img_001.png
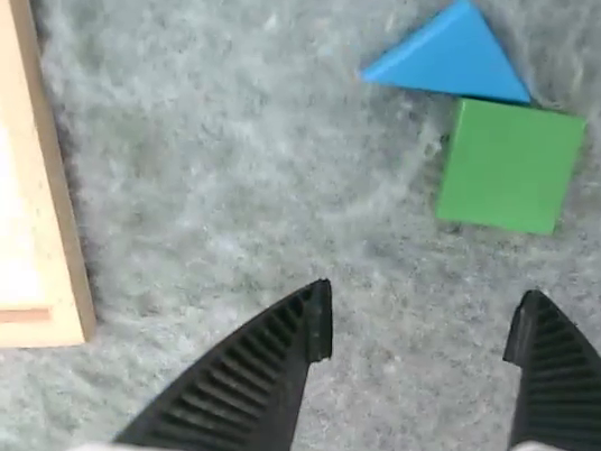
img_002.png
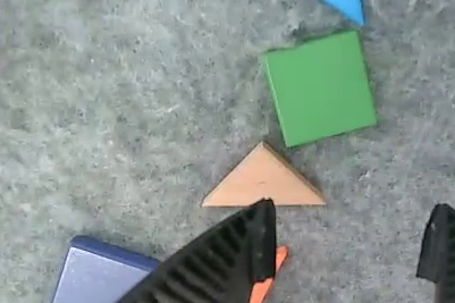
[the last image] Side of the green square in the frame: right.
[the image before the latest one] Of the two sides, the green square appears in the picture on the right.
